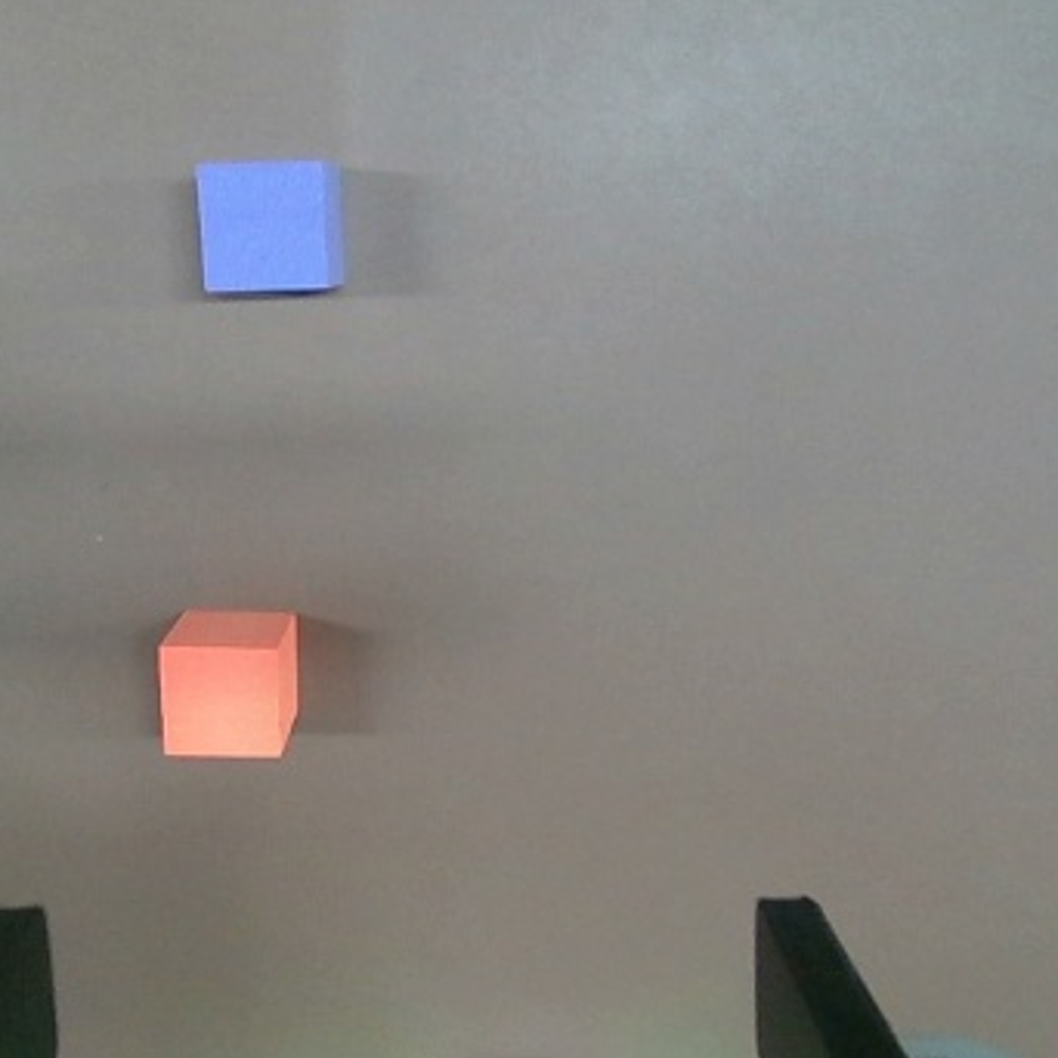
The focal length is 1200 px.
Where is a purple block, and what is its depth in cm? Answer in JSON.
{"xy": [264, 230], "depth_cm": 56.6}
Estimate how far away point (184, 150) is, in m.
0.614
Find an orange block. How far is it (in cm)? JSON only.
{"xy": [230, 685], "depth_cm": 61.4}
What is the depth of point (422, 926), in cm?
70.9
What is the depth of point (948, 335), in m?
0.627
